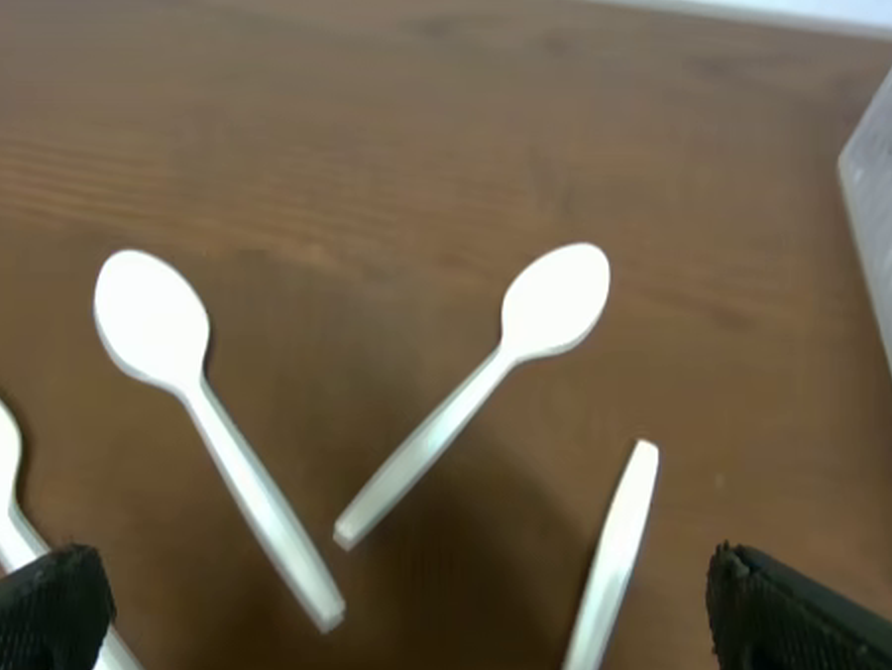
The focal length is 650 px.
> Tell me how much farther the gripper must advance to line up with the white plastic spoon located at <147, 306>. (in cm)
16.6 cm
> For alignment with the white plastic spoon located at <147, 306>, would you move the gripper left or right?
Left
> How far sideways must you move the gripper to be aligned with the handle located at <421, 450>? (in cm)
Right: 0.7 cm
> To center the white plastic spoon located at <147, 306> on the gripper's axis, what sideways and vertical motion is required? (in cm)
Left: 10.0 cm, down: 2.3 cm
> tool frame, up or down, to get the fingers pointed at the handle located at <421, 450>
Down
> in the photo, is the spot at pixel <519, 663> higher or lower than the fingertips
Lower
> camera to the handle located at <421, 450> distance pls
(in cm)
23.7 cm
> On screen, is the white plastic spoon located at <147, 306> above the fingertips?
Yes
